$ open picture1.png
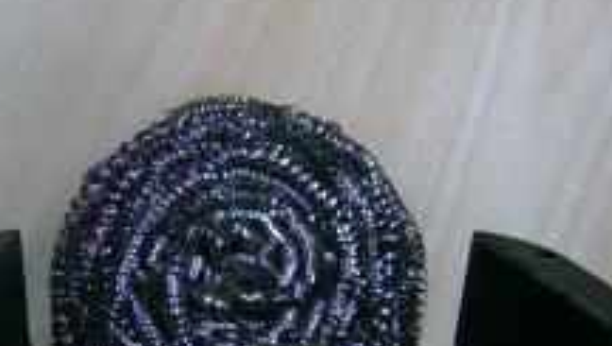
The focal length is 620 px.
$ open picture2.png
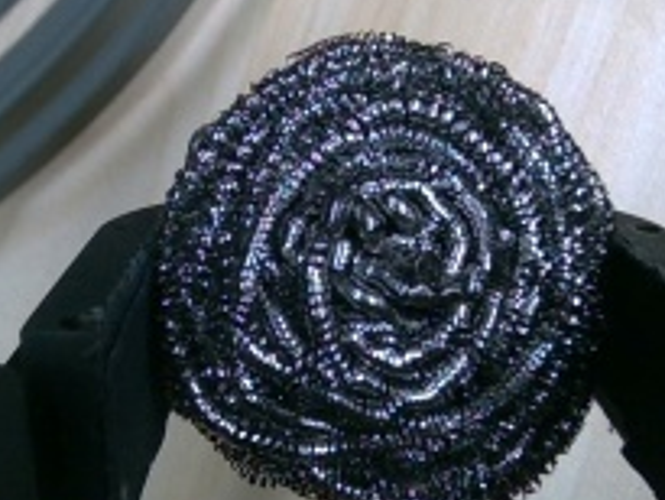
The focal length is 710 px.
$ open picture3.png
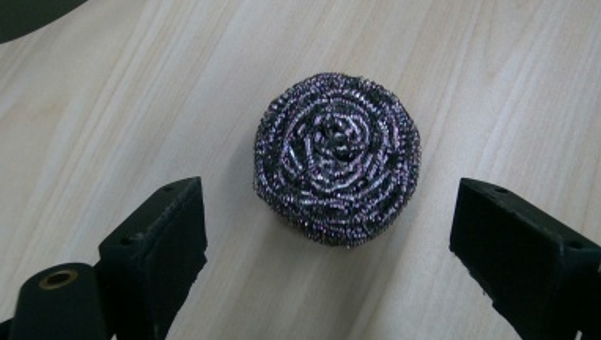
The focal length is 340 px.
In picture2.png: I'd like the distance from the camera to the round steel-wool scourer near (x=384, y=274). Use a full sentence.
The round steel-wool scourer near (x=384, y=274) sits 8.1 centimetres from the camera.
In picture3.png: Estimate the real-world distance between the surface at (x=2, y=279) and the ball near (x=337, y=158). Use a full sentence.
Measured in 3D, the distance from the surface at (x=2, y=279) to the ball near (x=337, y=158) is 14.6 centimetres.
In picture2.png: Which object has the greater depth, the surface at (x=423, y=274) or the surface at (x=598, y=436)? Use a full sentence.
Looking at the surface at (x=423, y=274) and the surface at (x=598, y=436), the one further back is the surface at (x=598, y=436).
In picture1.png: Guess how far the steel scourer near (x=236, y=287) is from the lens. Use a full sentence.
The steel scourer near (x=236, y=287) has a depth from the camera of 8.3 centimetres.
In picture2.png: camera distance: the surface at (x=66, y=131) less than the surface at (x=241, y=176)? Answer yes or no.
no
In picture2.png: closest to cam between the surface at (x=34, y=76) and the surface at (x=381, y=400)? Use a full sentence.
Looking at the surface at (x=34, y=76) and the surface at (x=381, y=400), the camera sits closer to the surface at (x=381, y=400).
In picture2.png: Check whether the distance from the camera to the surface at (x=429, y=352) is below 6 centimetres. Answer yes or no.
no
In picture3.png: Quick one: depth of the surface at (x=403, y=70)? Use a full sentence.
The distance from the camera to the surface at (x=403, y=70) is 15.6 centimetres.
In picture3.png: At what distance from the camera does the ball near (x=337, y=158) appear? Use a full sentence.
Along the camera's viewing axis, the ball near (x=337, y=158) is 10.8 centimetres out.
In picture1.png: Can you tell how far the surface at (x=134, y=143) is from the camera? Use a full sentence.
The distance from the camera to the surface at (x=134, y=143) comes out to 9.1 centimetres.
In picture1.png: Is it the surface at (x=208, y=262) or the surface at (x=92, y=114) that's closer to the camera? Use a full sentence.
Comparing the surface at (x=208, y=262) and the surface at (x=92, y=114), the smaller distance from the camera belongs to the surface at (x=208, y=262).
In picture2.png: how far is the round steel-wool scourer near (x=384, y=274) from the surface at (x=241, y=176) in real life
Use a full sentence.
The distance of the surface at (x=241, y=176) from the round steel-wool scourer near (x=384, y=274) is about 2.0 centimetres.
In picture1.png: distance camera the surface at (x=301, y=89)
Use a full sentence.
Relative to the camera, the surface at (x=301, y=89) sits at a depth of 13.4 centimetres.
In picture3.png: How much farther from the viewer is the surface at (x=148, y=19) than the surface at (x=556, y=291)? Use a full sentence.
The surface at (x=148, y=19) sits deeper in the scene than the surface at (x=556, y=291), by 9.5 centimetres.
